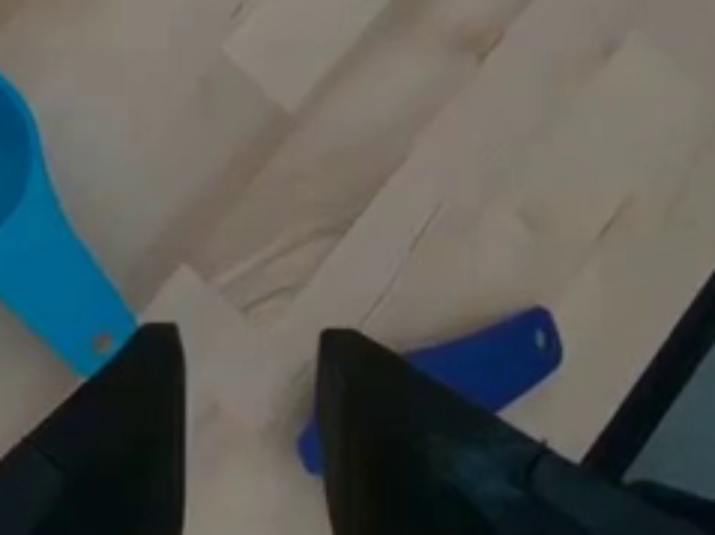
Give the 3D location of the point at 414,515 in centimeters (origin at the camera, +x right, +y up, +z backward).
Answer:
(0.4, -2.0, -8.0)

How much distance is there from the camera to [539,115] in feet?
1.51

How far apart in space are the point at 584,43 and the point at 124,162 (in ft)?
0.73

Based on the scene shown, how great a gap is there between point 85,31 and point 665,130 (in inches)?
10.83

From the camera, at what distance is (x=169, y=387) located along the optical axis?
0.288 ft

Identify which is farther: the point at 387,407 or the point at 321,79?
the point at 321,79

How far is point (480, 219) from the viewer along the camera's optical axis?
1.470ft

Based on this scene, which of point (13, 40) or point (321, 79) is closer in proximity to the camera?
point (13, 40)

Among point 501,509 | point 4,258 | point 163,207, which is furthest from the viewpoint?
point 163,207

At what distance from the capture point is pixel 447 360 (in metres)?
0.42

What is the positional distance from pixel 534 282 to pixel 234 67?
166mm

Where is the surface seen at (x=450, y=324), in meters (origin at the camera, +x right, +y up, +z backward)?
(0.038, -0.024, -0.442)

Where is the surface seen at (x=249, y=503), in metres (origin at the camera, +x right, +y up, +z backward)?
(-0.046, -0.098, -0.407)

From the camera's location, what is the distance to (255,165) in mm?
409

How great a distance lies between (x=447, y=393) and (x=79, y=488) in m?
0.04

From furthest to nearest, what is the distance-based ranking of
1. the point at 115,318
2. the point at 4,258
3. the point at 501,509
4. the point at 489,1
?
the point at 489,1 → the point at 115,318 → the point at 4,258 → the point at 501,509

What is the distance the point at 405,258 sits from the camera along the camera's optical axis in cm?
43.4

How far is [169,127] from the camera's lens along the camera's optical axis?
0.39 meters

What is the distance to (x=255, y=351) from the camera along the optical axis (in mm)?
408

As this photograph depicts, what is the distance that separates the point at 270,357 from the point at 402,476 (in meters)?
0.33

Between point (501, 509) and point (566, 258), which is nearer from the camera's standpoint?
point (501, 509)

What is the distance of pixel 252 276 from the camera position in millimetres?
408
